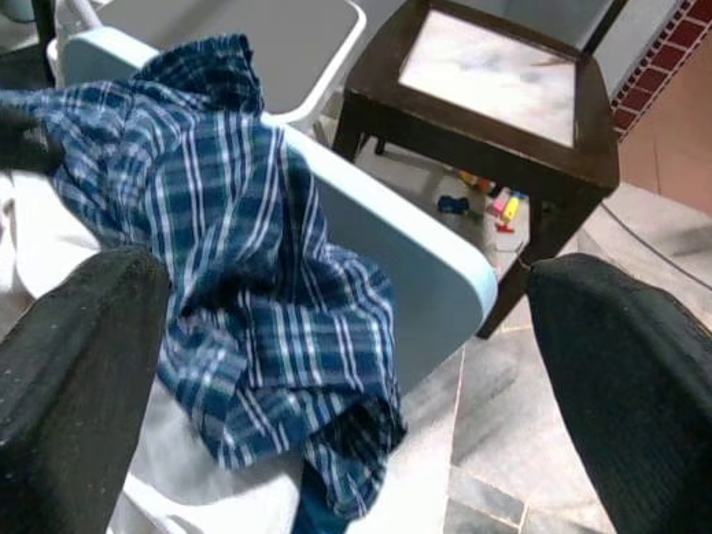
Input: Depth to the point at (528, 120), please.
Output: It's about 84.8 cm away.
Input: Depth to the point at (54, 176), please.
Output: It's about 27.7 cm away.
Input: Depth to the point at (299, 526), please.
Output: It's about 27.1 cm away.
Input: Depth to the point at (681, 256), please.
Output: It's about 142.4 cm away.
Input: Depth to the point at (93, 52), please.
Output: It's about 40.5 cm away.
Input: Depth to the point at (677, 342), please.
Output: It's about 7.0 cm away.
